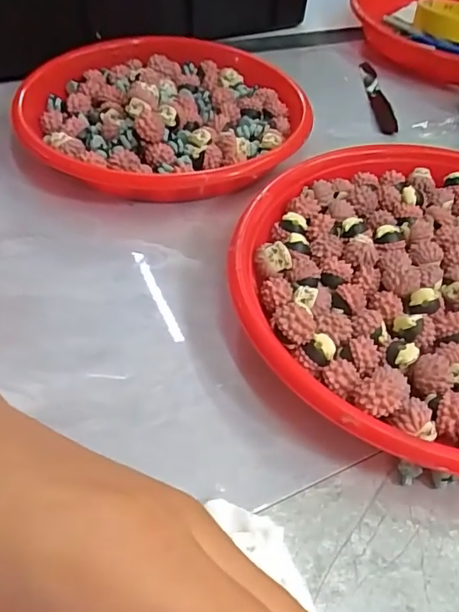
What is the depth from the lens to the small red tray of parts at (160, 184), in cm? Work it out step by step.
Edges: (9, 118), (313, 118)
Actual size across the line of sight ≈ 21.5 cm
Apparent size = 313 − 9 = 304 px
Focal length ≈ 500 px
Depth = focal length × actual size / apparent size = 500 × 21.5 / 304 = 35.4 cm
